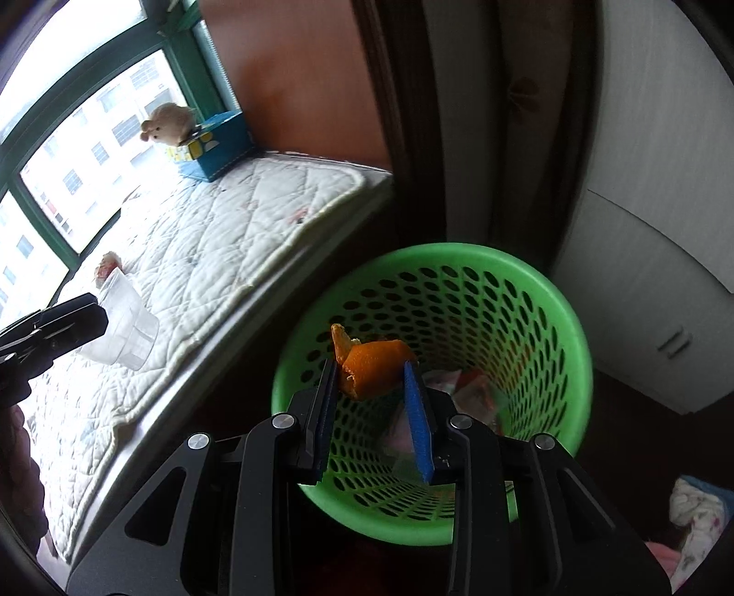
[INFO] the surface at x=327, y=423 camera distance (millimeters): 83
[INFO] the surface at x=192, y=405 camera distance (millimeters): 206
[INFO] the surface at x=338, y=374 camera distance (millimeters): 114
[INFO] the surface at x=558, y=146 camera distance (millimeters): 395
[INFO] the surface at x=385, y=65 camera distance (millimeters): 194
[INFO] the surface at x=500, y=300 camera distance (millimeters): 278
